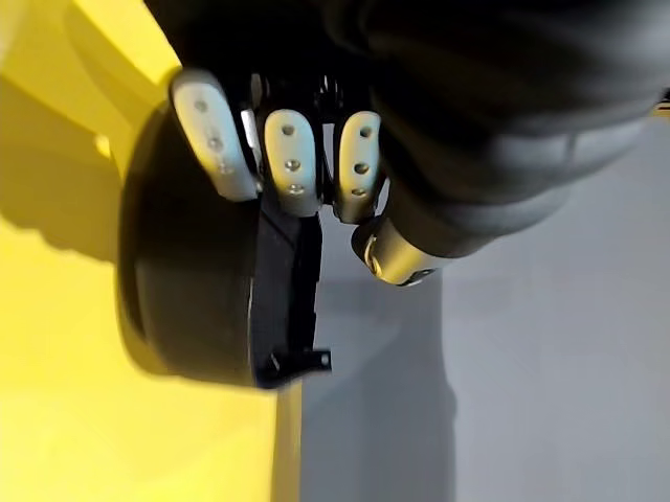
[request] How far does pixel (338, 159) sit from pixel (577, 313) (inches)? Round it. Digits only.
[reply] 33
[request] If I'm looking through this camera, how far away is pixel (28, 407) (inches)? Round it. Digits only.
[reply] 3
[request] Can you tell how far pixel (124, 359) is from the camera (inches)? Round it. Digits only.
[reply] 5
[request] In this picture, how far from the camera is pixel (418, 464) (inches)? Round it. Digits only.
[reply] 26
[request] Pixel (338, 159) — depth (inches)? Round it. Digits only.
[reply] 4
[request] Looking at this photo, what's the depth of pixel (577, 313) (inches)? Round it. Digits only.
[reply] 28
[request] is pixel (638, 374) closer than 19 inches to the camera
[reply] no
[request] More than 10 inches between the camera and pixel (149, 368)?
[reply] no
